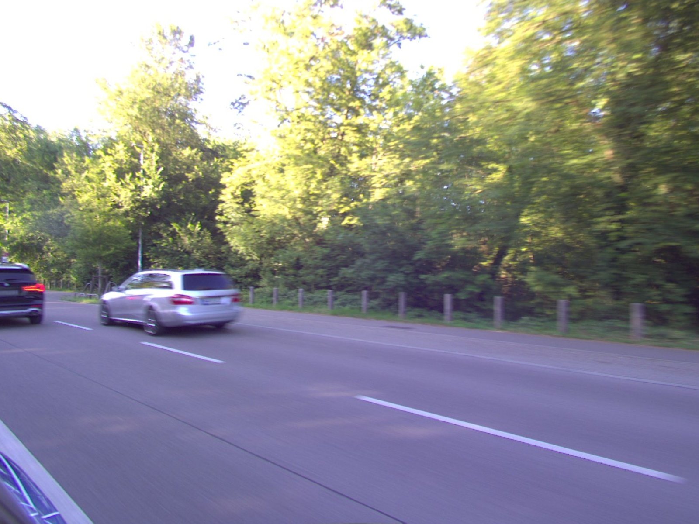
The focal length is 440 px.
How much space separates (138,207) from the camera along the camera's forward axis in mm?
24287

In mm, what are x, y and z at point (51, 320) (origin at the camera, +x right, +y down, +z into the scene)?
(-7064, 1341, 10521)

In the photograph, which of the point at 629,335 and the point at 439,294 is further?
the point at 439,294

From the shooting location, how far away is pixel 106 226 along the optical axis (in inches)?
848

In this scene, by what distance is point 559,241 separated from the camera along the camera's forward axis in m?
13.2

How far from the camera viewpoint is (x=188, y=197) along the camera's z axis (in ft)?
89.6

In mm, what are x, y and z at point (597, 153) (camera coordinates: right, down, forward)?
(6583, -2804, 11368)

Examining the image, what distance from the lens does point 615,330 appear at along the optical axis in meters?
10.9

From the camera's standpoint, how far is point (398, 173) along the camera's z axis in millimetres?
19668

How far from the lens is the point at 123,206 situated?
25.5 meters

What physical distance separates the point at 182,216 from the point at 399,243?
1974 centimetres

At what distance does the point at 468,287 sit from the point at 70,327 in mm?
11408

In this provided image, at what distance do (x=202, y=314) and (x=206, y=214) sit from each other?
2525 cm

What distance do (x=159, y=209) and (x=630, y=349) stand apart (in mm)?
25896

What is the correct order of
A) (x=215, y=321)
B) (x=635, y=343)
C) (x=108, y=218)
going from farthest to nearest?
(x=108, y=218), (x=635, y=343), (x=215, y=321)

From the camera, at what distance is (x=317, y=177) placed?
2352cm

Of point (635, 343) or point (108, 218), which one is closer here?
point (635, 343)

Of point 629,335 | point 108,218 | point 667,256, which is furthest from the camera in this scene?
point 108,218

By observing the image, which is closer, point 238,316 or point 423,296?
point 238,316

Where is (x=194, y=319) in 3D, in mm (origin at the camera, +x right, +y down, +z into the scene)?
(-3042, 1103, 8632)

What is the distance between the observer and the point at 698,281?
11707 millimetres

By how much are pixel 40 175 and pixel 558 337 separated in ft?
163

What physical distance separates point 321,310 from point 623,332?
31.7 ft
